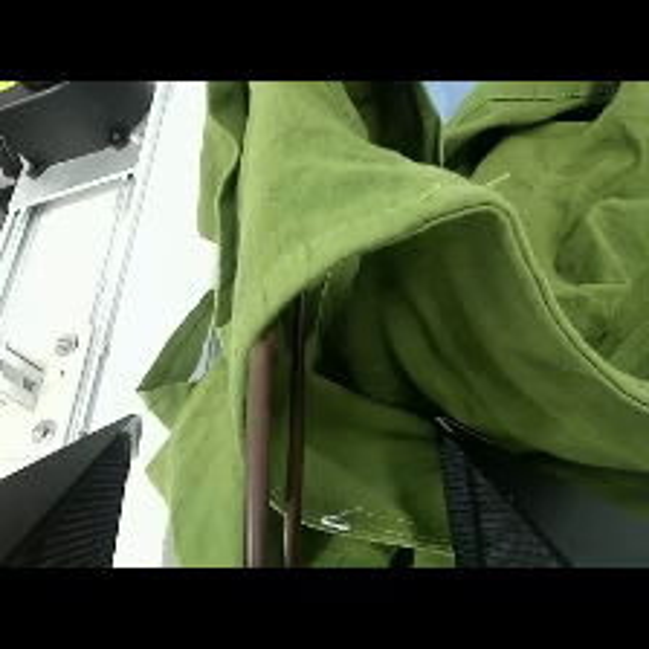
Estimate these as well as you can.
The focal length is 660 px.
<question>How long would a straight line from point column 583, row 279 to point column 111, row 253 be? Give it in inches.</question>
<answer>15.6in</answer>
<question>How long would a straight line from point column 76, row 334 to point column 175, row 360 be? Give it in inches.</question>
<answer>4.3in</answer>
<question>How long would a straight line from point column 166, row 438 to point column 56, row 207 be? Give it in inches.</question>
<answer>12.8in</answer>
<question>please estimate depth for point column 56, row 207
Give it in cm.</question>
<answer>64.8cm</answer>
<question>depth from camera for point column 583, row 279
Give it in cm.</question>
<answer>29.1cm</answer>
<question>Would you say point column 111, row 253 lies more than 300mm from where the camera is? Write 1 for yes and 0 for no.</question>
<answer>1</answer>
